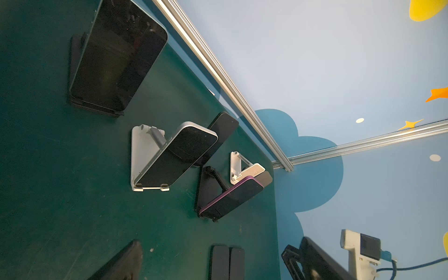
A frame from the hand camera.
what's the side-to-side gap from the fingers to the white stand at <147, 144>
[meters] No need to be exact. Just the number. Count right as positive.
-0.14

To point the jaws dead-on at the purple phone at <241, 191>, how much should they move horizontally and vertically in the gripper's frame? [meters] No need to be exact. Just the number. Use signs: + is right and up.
(0.05, -0.13)

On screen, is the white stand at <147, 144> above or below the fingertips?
above

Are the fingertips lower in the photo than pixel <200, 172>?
yes

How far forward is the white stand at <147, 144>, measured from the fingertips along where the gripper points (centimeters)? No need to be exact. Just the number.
21

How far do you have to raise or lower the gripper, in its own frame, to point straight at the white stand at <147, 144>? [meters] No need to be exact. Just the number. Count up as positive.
-0.03

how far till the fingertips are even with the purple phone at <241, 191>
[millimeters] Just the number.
199

